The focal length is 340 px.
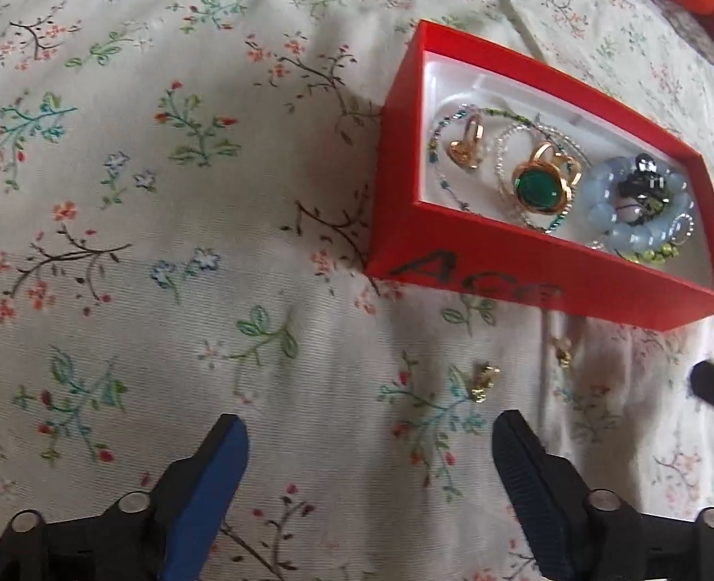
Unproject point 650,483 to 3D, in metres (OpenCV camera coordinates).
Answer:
(0.148, 0.097, 0.150)

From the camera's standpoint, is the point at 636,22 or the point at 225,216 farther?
the point at 636,22

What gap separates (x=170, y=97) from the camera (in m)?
0.154

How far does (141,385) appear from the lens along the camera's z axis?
119 mm

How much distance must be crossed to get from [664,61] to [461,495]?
0.504 metres

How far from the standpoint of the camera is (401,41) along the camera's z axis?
0.201 m

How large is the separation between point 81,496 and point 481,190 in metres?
0.177

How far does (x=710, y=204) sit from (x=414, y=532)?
8.73 inches

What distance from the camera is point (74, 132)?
0.445 feet

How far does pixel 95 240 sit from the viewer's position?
126mm

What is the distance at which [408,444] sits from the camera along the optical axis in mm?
141

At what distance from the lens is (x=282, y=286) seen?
14.3cm

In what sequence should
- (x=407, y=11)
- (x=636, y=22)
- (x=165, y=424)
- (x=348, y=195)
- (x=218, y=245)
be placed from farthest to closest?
(x=636, y=22) > (x=407, y=11) > (x=348, y=195) > (x=218, y=245) > (x=165, y=424)

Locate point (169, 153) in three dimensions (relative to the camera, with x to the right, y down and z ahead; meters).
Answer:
(-0.076, -0.056, 0.146)

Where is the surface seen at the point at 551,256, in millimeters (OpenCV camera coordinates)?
(65, -12, 125)

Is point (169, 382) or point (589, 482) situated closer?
point (169, 382)

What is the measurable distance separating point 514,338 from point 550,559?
0.374ft

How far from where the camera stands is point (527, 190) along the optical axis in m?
0.136

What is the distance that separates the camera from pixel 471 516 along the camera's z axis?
0.135 m

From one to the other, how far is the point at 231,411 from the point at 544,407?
0.425 ft

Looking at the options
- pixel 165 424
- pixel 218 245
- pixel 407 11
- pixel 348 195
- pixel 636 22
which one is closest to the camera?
pixel 165 424

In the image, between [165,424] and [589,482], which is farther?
[589,482]

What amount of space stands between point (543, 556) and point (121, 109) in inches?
8.34
